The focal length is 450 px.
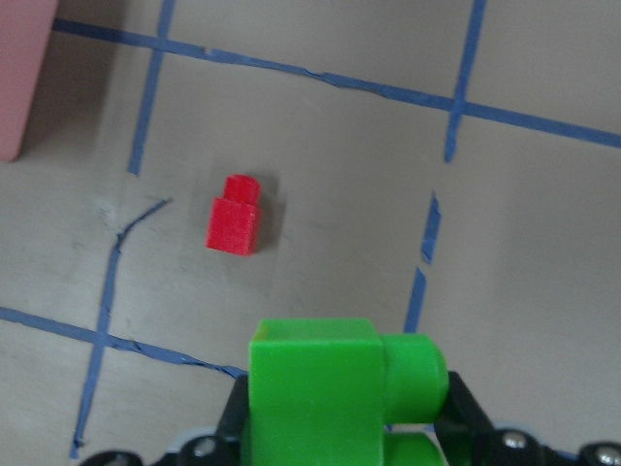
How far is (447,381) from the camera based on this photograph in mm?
138

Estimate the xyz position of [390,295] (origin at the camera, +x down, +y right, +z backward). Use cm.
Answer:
(5.1, 5.7, -34.7)

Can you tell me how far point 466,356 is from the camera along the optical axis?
1.127 ft

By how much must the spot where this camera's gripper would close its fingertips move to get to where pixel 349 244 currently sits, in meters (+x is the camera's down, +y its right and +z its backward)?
(-0.049, 0.015, -0.190)

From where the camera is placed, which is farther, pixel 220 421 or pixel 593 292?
pixel 593 292

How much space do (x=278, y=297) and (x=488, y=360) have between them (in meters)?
0.168

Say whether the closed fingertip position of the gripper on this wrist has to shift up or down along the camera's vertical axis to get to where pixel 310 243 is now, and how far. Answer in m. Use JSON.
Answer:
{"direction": "up", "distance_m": 0.050}

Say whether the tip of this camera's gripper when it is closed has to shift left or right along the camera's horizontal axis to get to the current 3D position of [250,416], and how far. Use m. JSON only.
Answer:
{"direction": "left", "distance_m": 0.030}

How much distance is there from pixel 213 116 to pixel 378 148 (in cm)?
13.3

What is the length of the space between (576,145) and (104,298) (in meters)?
0.388

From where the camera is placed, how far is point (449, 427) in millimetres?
138

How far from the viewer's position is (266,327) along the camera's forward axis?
13.9cm

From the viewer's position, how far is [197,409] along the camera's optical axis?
360 mm

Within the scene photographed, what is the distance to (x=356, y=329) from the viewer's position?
0.462 ft

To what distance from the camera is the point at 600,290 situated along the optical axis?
1.102 feet

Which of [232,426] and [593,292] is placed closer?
[232,426]

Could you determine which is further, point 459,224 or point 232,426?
point 459,224

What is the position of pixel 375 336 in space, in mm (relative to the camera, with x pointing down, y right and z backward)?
(32, 18, -134)

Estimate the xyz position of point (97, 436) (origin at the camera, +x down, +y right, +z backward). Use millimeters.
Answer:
(169, -180, -366)

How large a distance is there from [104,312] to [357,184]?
0.229m

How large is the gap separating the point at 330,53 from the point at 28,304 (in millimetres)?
319

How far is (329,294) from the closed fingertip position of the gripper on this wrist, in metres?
0.192

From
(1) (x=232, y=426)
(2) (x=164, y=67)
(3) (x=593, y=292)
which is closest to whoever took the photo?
(1) (x=232, y=426)

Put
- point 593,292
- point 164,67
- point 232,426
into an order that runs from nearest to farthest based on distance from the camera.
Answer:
1. point 232,426
2. point 593,292
3. point 164,67

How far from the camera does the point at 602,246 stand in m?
0.336

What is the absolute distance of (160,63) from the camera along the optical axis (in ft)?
1.175

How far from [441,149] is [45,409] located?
0.384m
